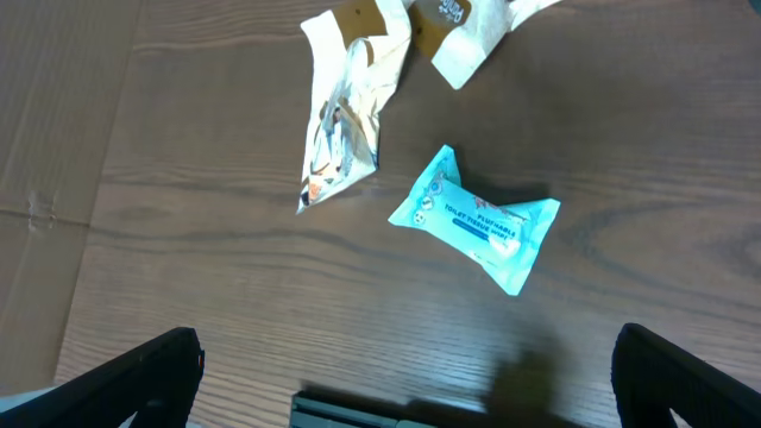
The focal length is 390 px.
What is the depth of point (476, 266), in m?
0.351
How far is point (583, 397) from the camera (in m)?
0.307
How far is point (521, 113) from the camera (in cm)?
36.2
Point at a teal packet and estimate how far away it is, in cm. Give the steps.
Location: (497, 233)
Endpoints: (418, 178), (537, 250)
Size in pixels = sqrt((537 - 418)^2 + (250 - 178)^2) = 139 px
Real size: about 11.6 cm
Depth = focal length * real size / size in pixels = 390 * 11.6 / 139 = 32.5 cm
